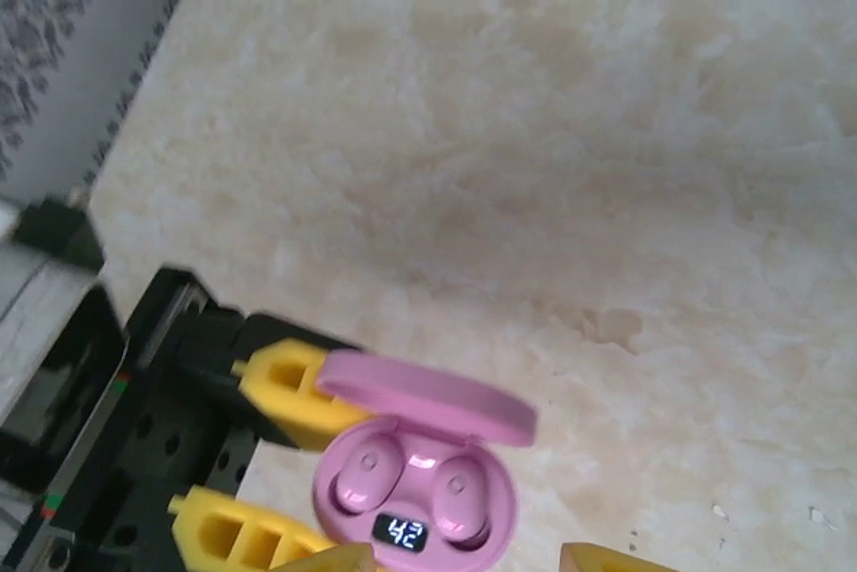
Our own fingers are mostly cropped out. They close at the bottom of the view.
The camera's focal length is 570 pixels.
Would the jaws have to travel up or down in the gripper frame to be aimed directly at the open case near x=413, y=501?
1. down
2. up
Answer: 1
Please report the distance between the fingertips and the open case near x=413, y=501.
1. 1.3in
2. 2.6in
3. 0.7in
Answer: 2
